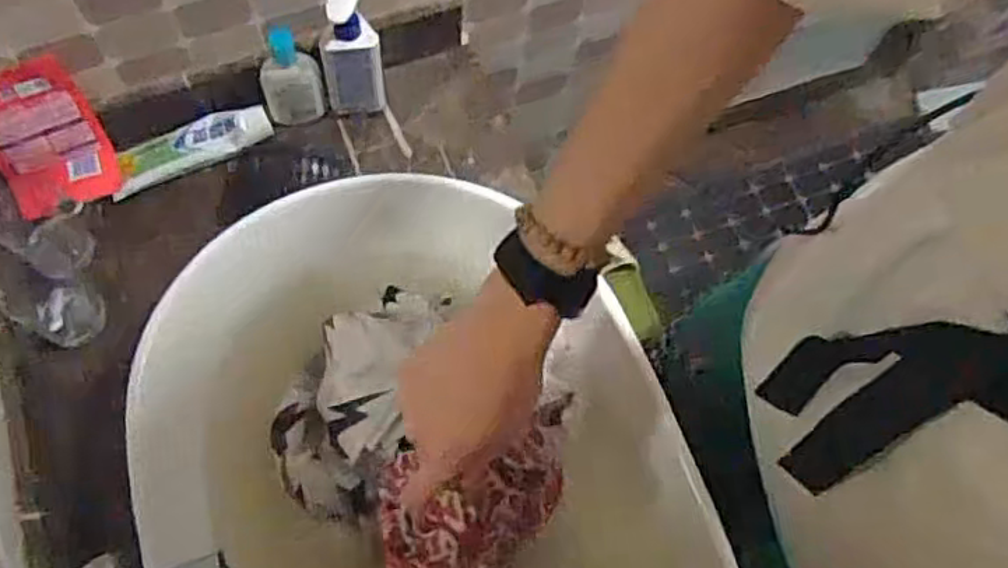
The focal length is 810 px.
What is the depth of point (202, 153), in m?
0.858
